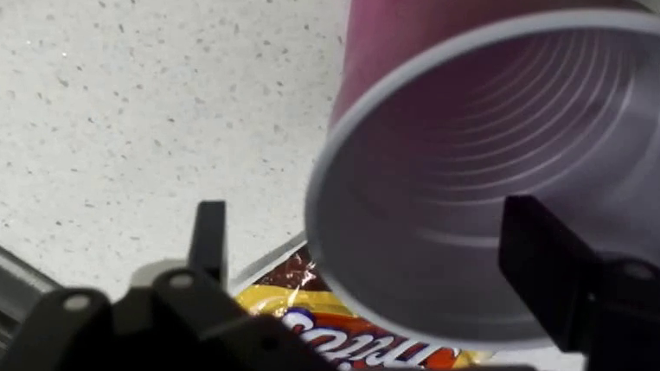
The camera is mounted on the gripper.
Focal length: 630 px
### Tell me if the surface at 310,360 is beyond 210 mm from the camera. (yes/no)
no

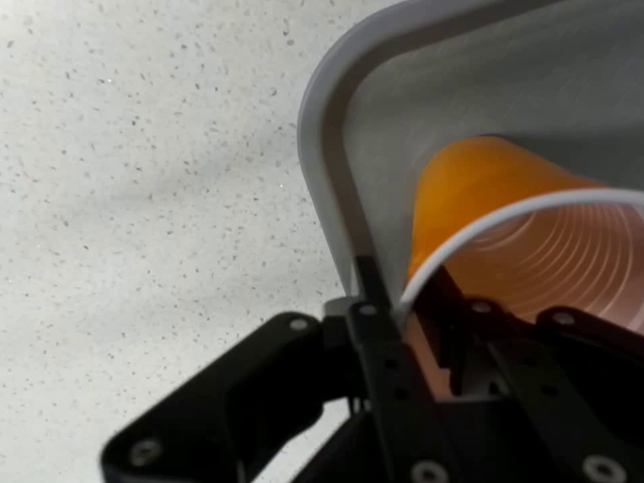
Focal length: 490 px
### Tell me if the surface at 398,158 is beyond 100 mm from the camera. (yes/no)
yes

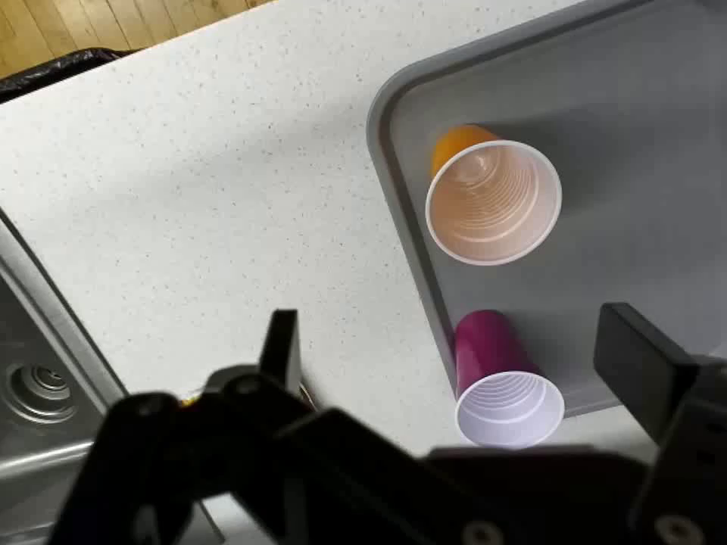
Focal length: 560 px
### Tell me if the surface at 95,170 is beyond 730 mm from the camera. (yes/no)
no

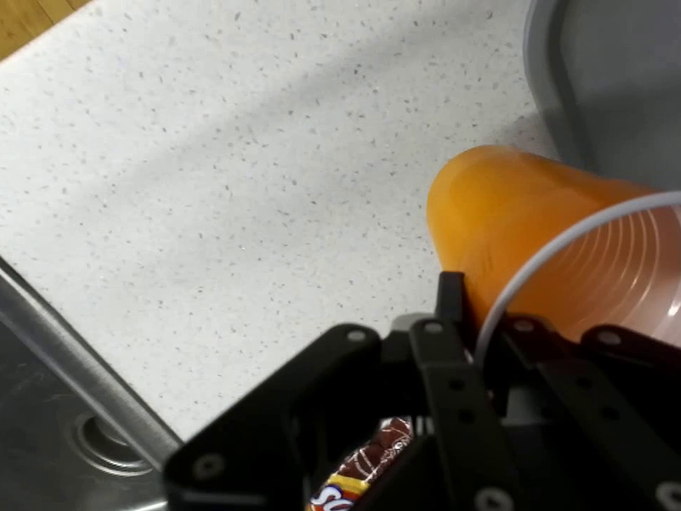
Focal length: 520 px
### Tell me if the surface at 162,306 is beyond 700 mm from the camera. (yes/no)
no

